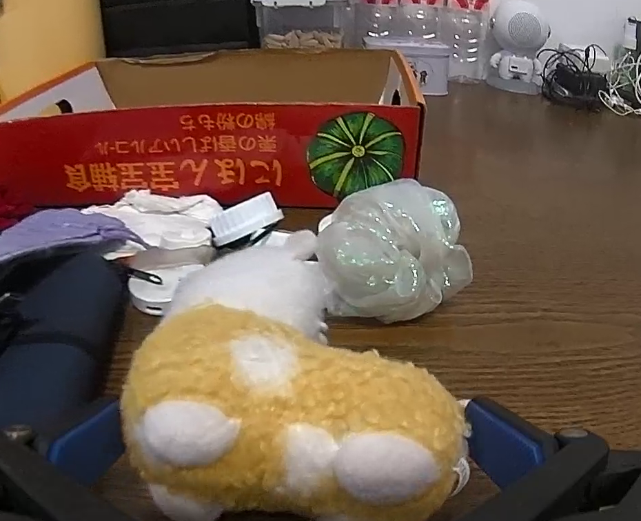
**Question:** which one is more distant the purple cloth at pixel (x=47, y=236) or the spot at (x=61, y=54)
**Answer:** The spot at (x=61, y=54) is the more distant one.

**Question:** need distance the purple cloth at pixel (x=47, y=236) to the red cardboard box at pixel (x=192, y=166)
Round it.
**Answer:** Around 11 centimeters.

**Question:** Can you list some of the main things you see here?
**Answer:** Plush toy, open box, shiny scrunchie-like bundle, bottles, cables

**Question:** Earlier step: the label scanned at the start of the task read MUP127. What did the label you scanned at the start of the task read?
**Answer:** MUP127

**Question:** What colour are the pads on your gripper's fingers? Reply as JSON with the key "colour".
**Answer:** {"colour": "blue"}

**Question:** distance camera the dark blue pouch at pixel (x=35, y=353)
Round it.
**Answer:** 18 centimeters or so.

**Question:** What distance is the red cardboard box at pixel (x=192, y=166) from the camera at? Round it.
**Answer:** 32 centimeters from the camera.

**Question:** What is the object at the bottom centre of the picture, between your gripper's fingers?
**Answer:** It is a fluffy yellow and white plush toy.

